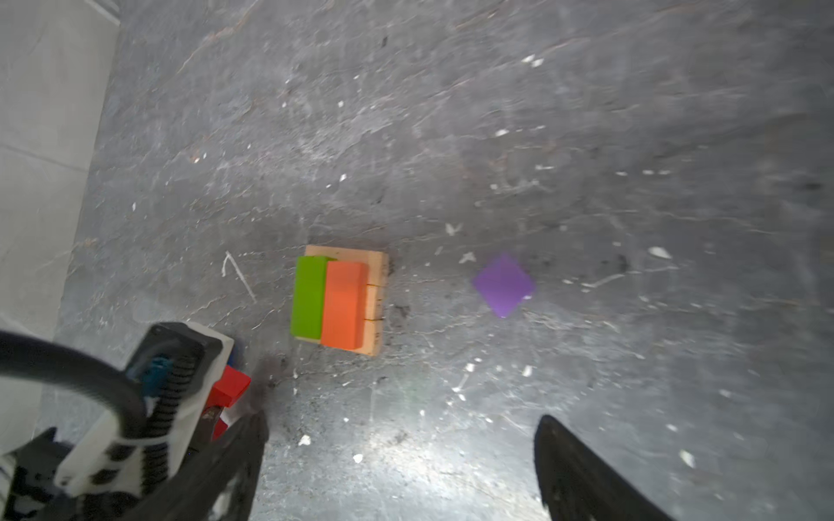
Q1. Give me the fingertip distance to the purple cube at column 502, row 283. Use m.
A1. 0.121 metres.

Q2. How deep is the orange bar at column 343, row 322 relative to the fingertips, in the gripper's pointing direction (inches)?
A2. 4.3 inches.

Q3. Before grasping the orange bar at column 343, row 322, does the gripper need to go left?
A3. Yes.

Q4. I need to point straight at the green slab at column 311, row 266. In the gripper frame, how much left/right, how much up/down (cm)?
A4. Left by 6.7 centimetres, down by 2.0 centimetres.

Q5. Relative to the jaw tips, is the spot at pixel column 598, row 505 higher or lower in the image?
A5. Lower.

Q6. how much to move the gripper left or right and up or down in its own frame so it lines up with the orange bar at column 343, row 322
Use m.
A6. Left by 0.039 metres, down by 0.046 metres.

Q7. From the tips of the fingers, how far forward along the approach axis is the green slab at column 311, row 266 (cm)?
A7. 14.3 centimetres.

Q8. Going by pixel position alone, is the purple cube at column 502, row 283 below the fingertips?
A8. No.

